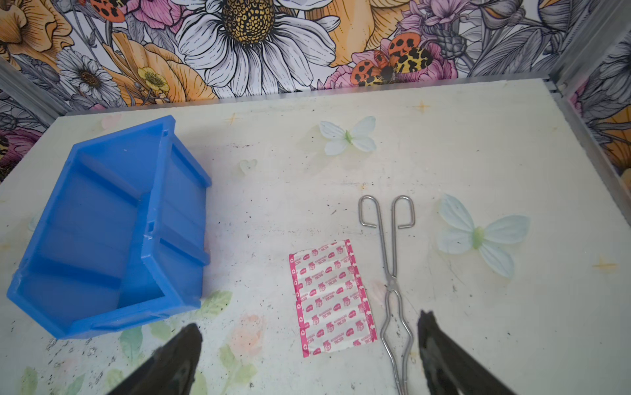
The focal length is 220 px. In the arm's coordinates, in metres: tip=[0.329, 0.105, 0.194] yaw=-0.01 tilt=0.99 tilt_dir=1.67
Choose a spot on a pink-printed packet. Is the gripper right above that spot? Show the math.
Pink-printed packet: at (336, 323)
Where the gripper would land: (335, 337)
Gap right in the image: about 0.002 m
Gap up in the image: about 0.014 m
Image right, in the arm's axes = (cos(yaw), sin(yaw)) = (cos(-0.01), sin(-0.01)) = (1.000, -0.010)
Image up, in the arm's axes = (-sin(yaw), cos(yaw)) = (0.010, 1.000)
Move = gap right * image right + gap up * image up = 0.002 * (1.000, -0.010) + 0.014 * (0.010, 1.000) = (0.002, 0.014) m
Target = tip + move = (0.329, 0.105) + (0.002, 0.014) = (0.331, 0.119) m
Distance to move = sqrt(0.002^2 + 0.014^2) = 0.014 m
Lined up (within 0.02 m)? 0.014 < 0.02, so yes
